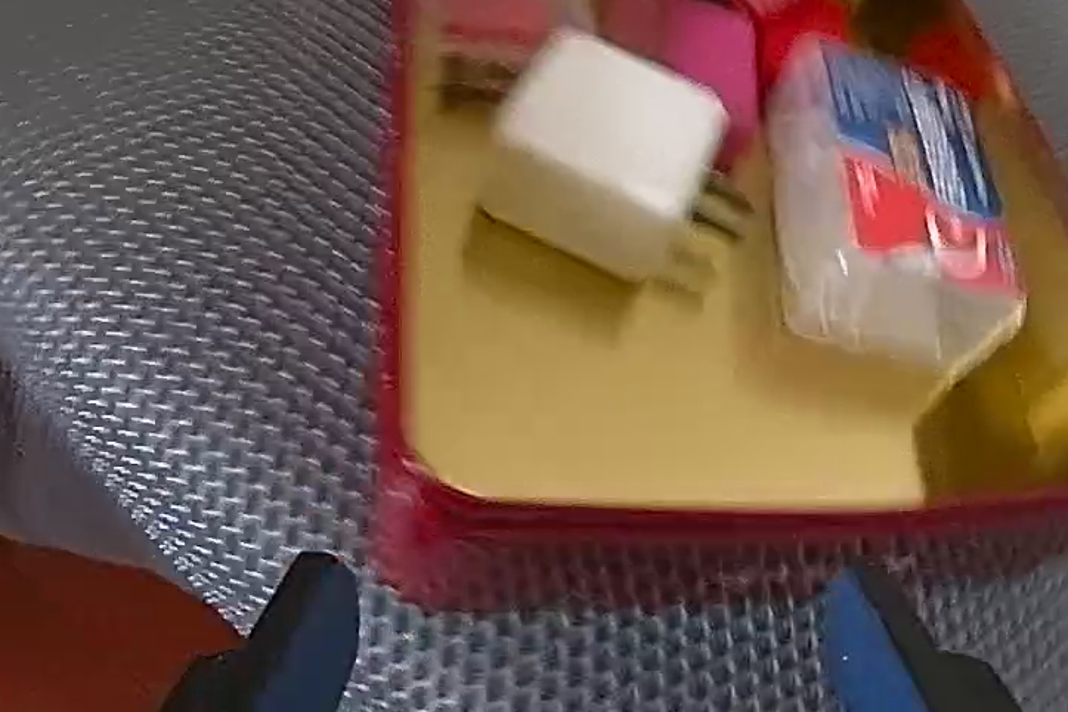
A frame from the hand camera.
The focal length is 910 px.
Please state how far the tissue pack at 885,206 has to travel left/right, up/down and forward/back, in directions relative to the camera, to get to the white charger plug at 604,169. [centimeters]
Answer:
Left 6.8 centimetres; up 0.6 centimetres; back 1.0 centimetres
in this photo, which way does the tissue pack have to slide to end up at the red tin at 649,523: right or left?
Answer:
Left
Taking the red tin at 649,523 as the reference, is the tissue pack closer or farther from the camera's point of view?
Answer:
Farther
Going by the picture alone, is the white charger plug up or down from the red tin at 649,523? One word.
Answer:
Up
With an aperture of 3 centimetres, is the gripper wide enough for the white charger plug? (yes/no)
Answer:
No
